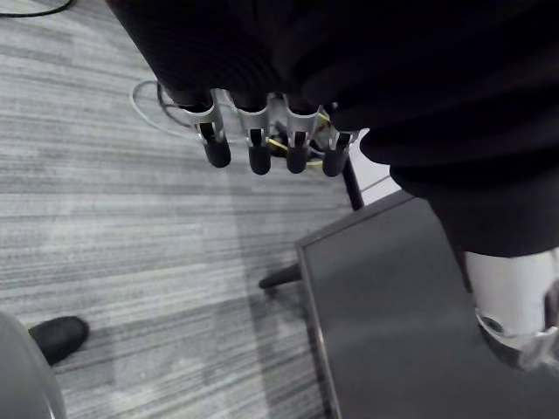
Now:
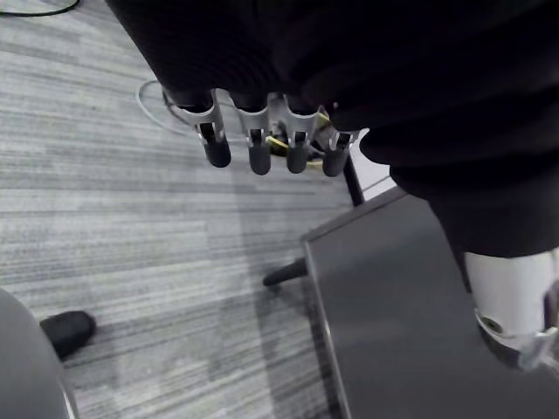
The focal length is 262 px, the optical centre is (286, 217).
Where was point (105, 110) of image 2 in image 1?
[98, 112]
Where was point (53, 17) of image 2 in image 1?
[46, 18]
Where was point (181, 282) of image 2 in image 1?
[175, 286]
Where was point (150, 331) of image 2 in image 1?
[144, 335]
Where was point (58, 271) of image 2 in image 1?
[51, 277]
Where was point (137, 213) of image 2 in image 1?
[131, 216]
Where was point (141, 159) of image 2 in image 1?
[135, 161]
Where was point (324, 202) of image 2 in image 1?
[322, 203]
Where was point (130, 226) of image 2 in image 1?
[124, 230]
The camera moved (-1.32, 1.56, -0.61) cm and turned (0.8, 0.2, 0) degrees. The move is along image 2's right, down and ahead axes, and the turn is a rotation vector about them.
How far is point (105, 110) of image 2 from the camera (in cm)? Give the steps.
In image 1: (98, 112)
Lens distortion: small
Without the rotation = (98, 112) rotated by (-0.8, -0.2, 0) degrees = (98, 116)
Parallax in x = 98 - 105 = -7 px, too small to triangulate
Depth ≈ 63.1 cm
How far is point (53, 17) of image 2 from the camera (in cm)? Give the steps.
In image 1: (46, 18)
Lens distortion: too large to triangulate
Depth ≈ 64.0 cm
